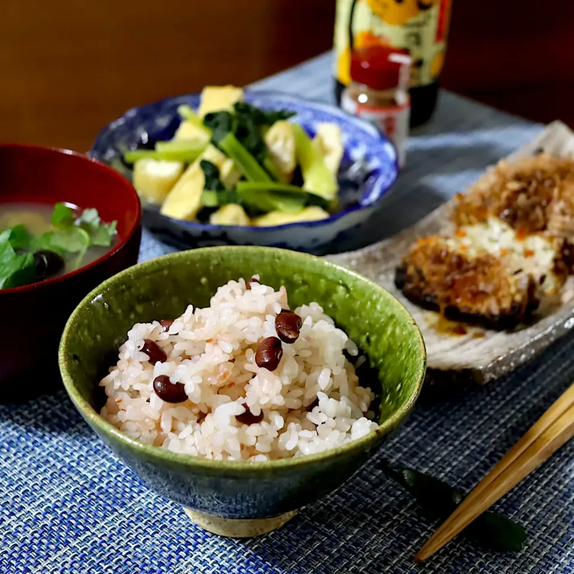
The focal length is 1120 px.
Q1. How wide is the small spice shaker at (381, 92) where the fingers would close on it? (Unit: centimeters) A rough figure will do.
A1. I'd put it at 4 cm.

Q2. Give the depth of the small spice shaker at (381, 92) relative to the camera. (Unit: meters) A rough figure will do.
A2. Maybe 0.64 m.

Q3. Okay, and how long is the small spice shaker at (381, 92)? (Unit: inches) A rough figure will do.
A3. I'd put the small spice shaker at (381, 92) at 3 in.

